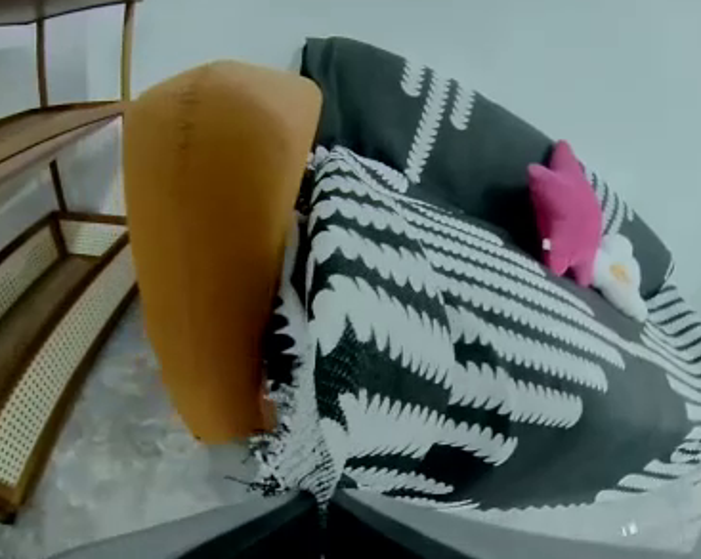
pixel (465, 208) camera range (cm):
75.1
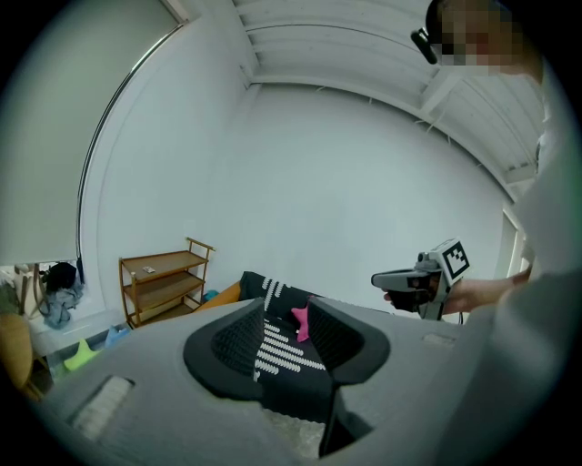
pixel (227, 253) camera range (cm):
133.0
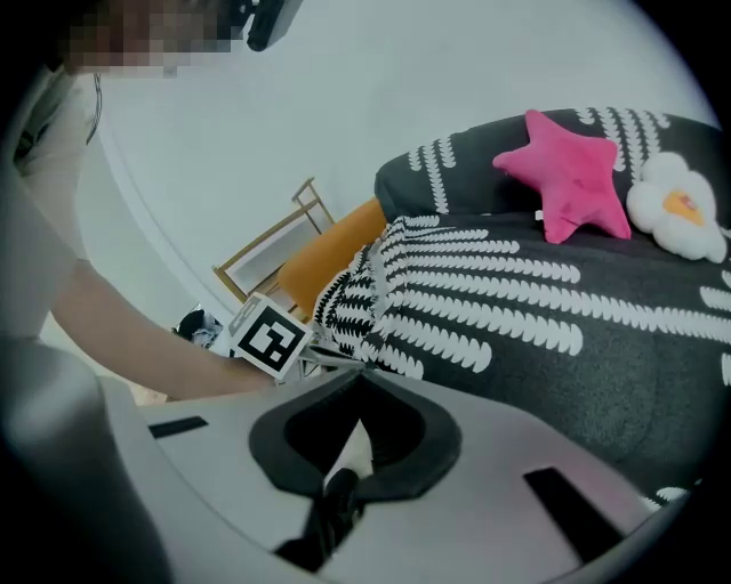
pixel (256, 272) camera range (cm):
105.3
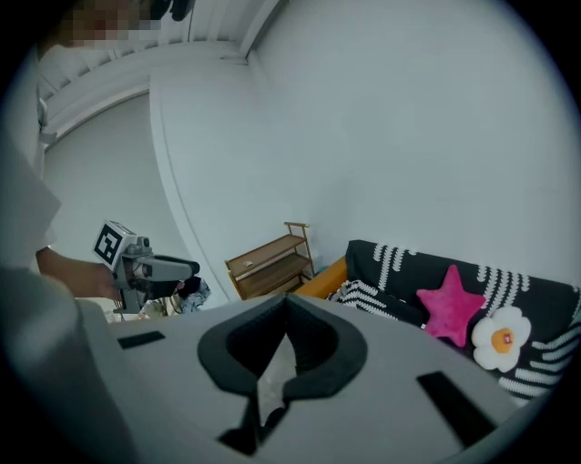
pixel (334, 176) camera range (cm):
91.5
